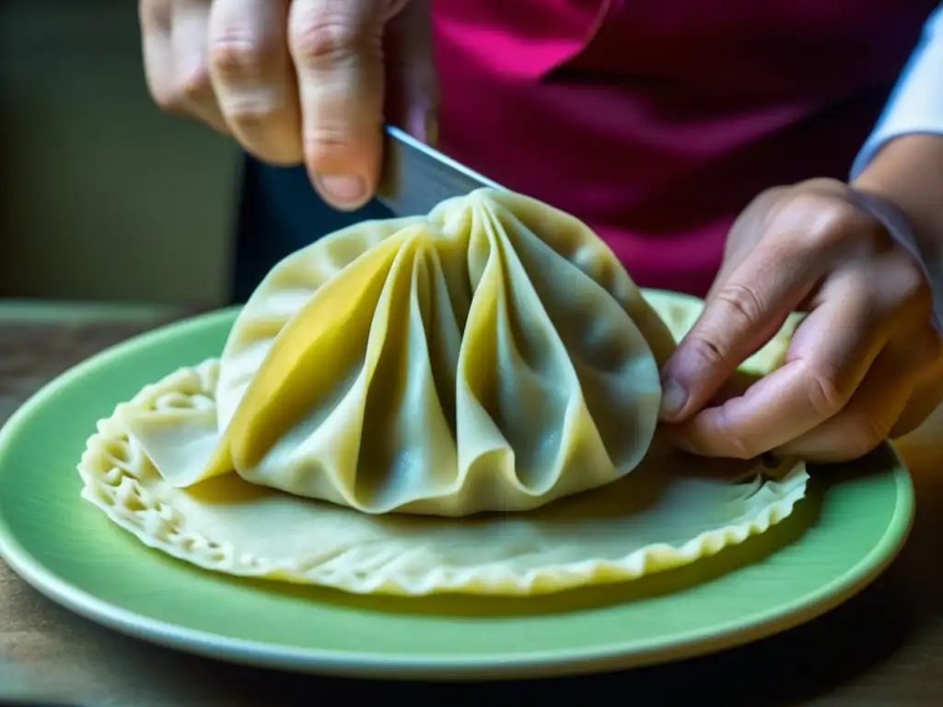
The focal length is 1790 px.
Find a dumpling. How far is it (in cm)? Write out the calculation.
Location: (441, 363)
Edge pixels: (155, 461), (671, 337)
Size in pixels = √((671 − 155)² + (461 − 337)²) = 531 px
True size ≈ 14.2 cm
Depth = focal length × true size / size in pixels = 1790 × 14.2 / 531 = 47.9 cm
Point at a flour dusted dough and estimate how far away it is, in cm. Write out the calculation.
Location: (419, 547)
Edge pixels: (85, 490), (781, 518)
Size in pixels = √((781 − 85)² + (518 − 490)²) = 697 px
True size ≈ 17.4 cm
Depth = focal length × true size / size in pixels = 1790 × 17.4 / 697 = 44.7 cm
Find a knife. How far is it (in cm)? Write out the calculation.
Location: (422, 175)
Edge pixels: (383, 167), (505, 191)
Size in pixels = √((505 − 383)² + (191 − 167)²) = 124 px
True size ≈ 3.8 cm
Depth = focal length × true size / size in pixels = 1790 × 3.8 / 124 = 54.9 cm
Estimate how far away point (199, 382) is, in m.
0.53
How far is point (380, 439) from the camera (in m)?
0.47
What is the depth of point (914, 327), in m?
0.50
